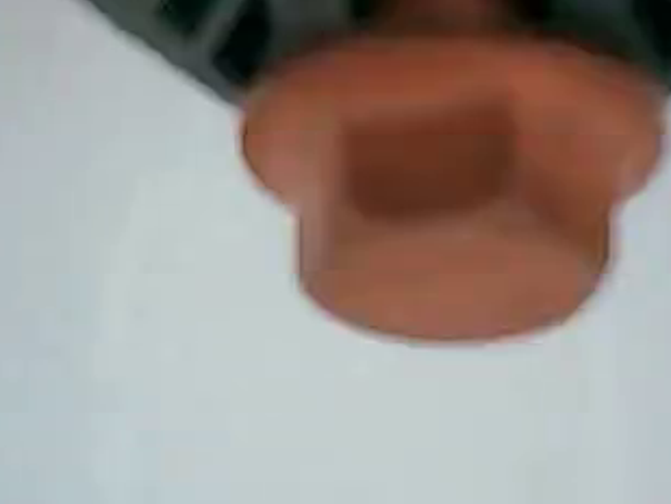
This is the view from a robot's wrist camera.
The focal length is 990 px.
What's the range from the camera to the copper bolt at [450, 181] in cm? Round it.

7 centimeters.

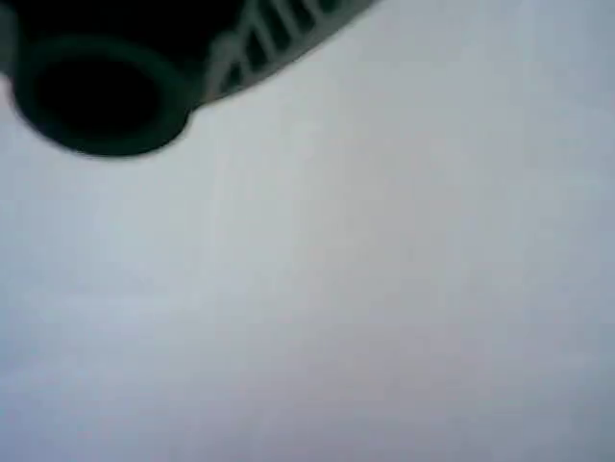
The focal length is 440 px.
What's the range from the camera to the spot at [553, 395] in cm? Round it.

26 centimeters.

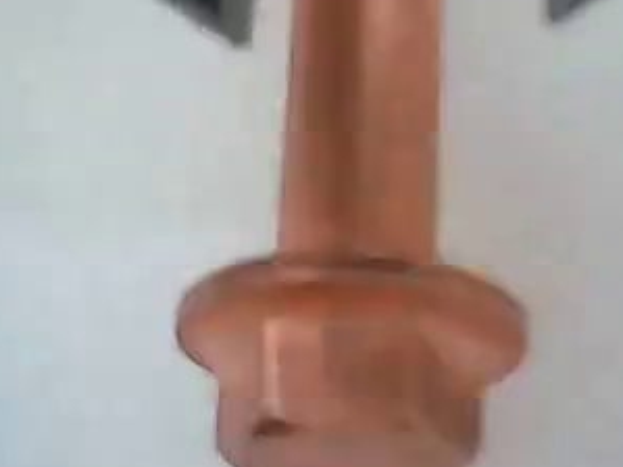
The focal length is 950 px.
What's the range from the camera to the spot at [551, 265] in cm? Round it.

16 centimeters.

